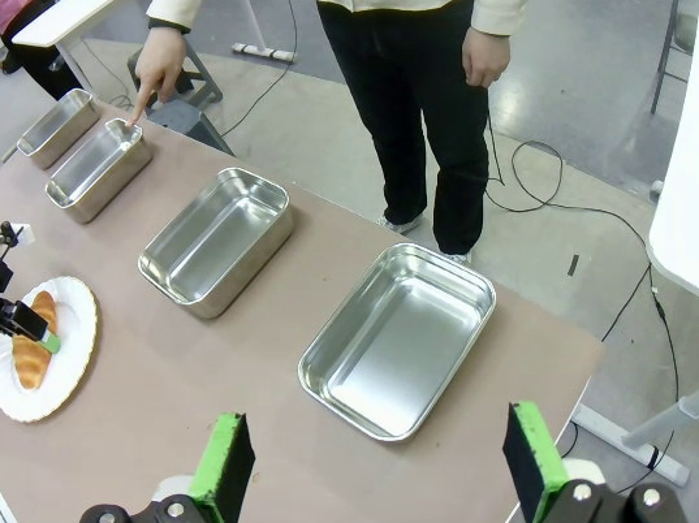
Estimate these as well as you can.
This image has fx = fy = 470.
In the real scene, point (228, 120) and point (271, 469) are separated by 213.0 cm, point to point.
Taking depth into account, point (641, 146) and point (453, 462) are 185.0 cm apart.
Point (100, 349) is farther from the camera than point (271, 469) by 11.9 cm.
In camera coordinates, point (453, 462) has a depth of 40.5 cm.
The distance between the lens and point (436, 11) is 72.7 cm.
